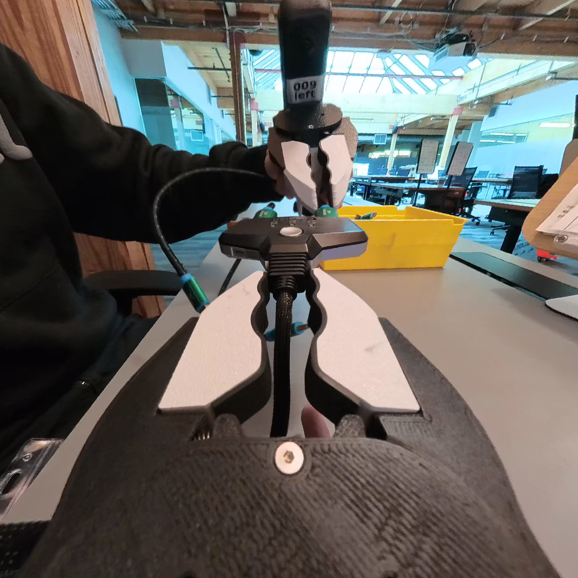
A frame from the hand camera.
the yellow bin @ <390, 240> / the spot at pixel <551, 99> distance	745.4 cm.
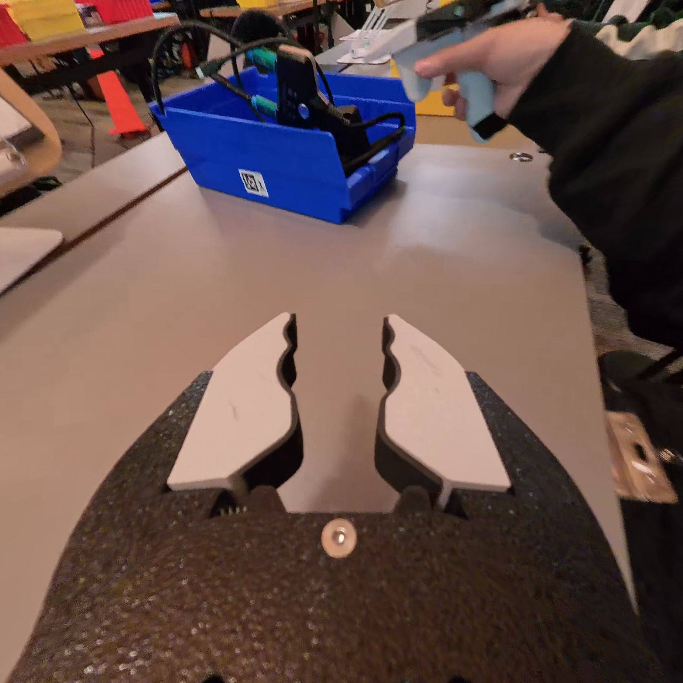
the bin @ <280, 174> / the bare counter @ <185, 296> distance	18.6 cm.
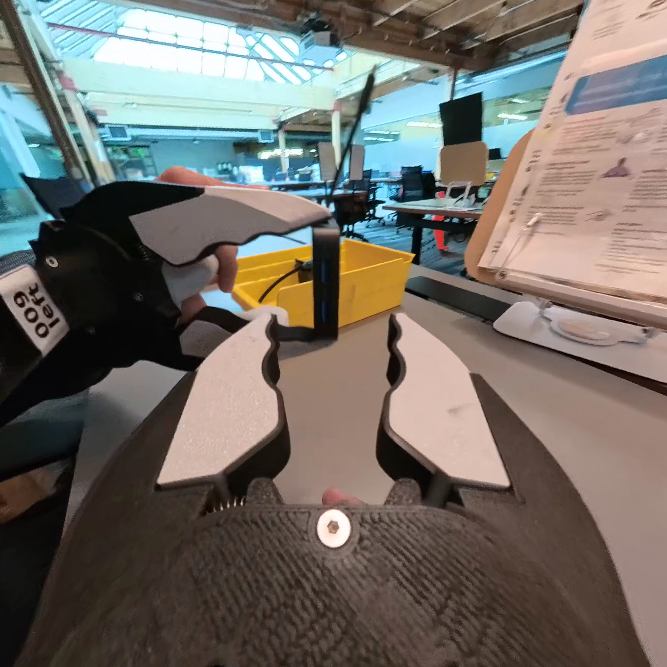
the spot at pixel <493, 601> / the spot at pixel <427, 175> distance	498.5 cm.
